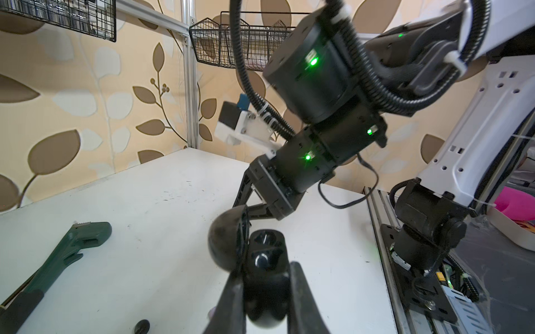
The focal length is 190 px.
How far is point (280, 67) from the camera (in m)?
0.145
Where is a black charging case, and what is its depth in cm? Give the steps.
Pixel: (266, 277)
Edge pixels: (243, 278), (289, 278)
Span in the image = 289 - 243 = 46 px
Physical span ~ 2.0 cm
Distance = focal length * physical span / span in the image = 190 * 2.0 / 46 = 8.3 cm
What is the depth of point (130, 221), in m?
0.381
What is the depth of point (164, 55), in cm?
64.6
